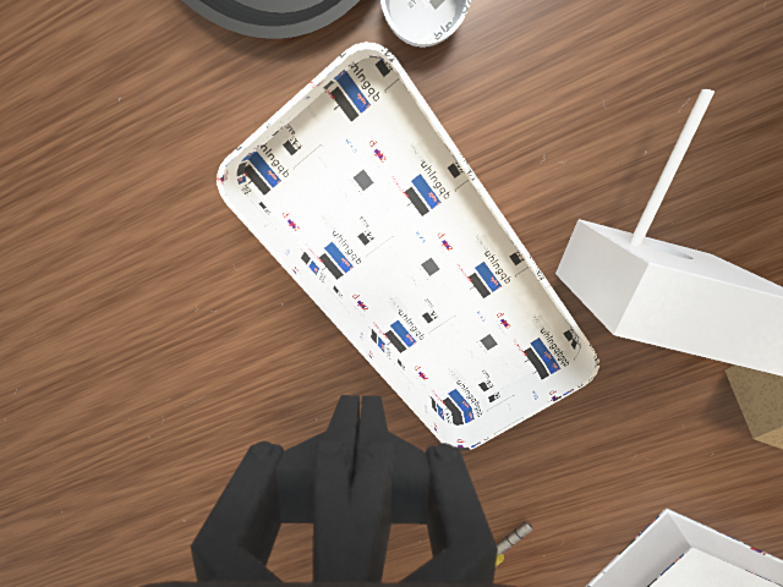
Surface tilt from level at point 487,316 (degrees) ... 0 deg
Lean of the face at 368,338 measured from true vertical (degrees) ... 0 deg
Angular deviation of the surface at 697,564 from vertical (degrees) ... 90 deg
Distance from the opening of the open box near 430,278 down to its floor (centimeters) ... 2.8 centimeters
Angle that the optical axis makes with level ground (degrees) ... 68 deg
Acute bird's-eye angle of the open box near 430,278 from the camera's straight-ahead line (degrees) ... 40 deg
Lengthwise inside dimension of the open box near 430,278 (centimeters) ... 17.1 centimeters
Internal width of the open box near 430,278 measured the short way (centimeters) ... 8.2 centimeters
